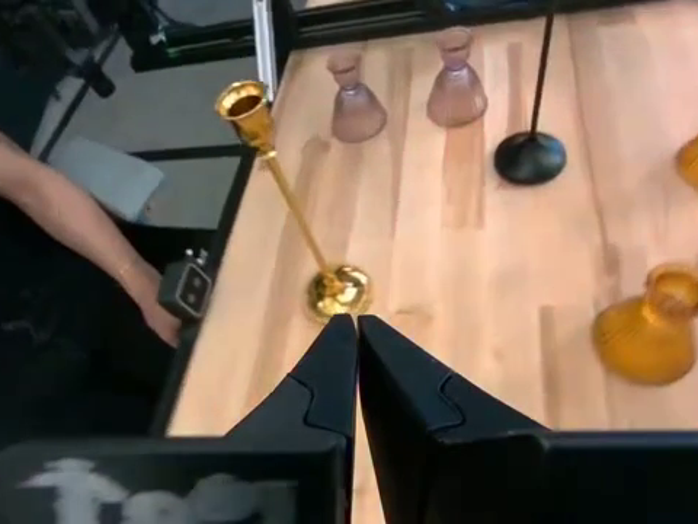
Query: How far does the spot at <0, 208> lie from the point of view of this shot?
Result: About 66.2 centimetres.
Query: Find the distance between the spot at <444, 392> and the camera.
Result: About 7.1 centimetres.
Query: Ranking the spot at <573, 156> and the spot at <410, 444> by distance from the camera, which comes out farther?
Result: The spot at <573, 156>.
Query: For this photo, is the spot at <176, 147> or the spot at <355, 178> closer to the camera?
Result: The spot at <355, 178>.
